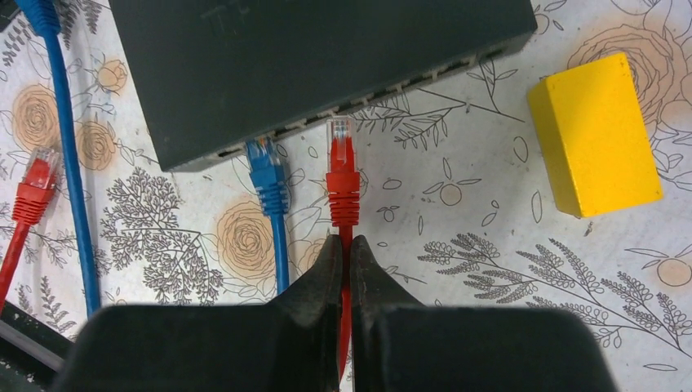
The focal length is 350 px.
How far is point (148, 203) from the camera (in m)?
0.19
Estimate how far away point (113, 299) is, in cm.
19.7
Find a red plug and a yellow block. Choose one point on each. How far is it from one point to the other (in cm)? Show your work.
Red plug: pixel (341, 167), depth: about 13.6 cm
Yellow block: pixel (594, 135), depth: about 11.6 cm
Difference in the image plane: about 8.5 cm
Depth difference = 13.6 - 11.6 = 2.0 cm
Total distance = sqrt(difference in the image plane^2 + depth difference^2) = sqrt(8.5^2 + 2.0^2) = 8.7 cm
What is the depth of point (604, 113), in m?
0.12
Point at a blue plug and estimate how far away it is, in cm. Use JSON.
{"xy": [264, 167], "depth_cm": 15.2}
